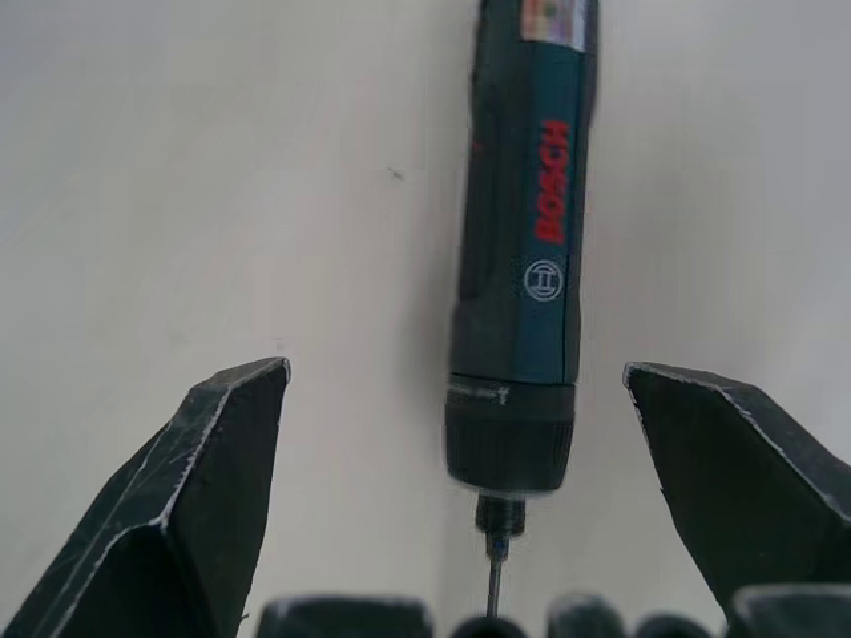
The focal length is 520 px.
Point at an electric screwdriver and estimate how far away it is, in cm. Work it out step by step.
Position in the image: (521, 265)
Opposite edges: (458, 301), (580, 311)
Size in the image = √((580 − 458)² + (311 − 301)²) = 122 px
Physical size ≈ 3.4 cm
Depth = focal length × physical size / size in the image = 520 × 3.4 / 122 = 14.5 cm
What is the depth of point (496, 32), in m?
0.15
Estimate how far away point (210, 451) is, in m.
0.07
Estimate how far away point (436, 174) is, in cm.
17.2
